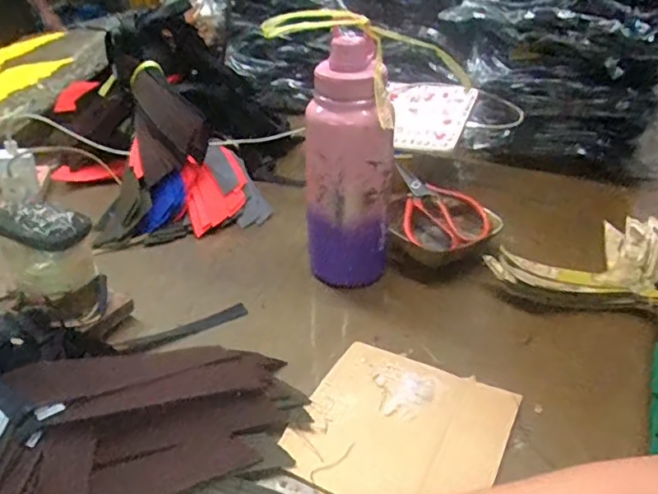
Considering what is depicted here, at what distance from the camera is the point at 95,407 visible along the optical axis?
0.418m

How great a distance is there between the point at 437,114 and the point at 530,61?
148 millimetres

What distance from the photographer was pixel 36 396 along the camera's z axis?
1.317 feet

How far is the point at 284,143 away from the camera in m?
0.982

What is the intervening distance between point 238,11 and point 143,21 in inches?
13.87

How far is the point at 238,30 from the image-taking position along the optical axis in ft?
3.766

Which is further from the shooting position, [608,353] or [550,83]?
[550,83]

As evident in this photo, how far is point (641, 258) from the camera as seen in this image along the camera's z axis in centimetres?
64.5

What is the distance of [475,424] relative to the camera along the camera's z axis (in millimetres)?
469

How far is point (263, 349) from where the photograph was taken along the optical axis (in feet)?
1.819

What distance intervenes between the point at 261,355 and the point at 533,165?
0.623 m

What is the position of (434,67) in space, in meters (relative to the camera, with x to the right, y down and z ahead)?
(0.184, -0.312, 0.984)

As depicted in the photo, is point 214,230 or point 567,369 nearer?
point 567,369

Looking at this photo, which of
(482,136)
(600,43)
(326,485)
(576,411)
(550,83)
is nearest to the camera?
(326,485)

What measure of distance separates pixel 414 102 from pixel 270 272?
386 mm

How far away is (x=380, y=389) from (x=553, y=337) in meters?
0.197

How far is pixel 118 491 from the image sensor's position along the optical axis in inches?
15.73

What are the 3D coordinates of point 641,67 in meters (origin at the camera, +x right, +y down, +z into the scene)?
(0.404, -0.232, 0.739)

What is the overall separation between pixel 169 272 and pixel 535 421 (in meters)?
0.440

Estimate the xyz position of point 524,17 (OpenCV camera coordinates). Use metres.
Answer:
(0.273, -0.321, 0.795)

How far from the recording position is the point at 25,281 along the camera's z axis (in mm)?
521

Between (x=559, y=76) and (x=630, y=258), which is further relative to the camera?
(x=559, y=76)

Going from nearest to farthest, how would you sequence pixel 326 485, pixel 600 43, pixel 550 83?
1. pixel 326 485
2. pixel 600 43
3. pixel 550 83
